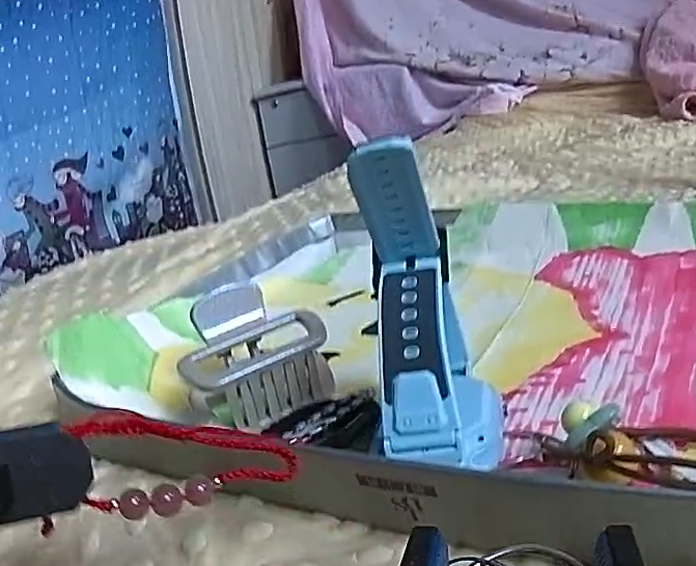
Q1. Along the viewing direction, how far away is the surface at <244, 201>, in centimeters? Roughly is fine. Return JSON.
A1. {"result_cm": 159}

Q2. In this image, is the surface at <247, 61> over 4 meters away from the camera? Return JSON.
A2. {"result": false}

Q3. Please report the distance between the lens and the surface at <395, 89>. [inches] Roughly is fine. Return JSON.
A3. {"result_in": 55}

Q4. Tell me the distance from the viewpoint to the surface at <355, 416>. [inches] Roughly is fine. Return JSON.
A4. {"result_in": 9}

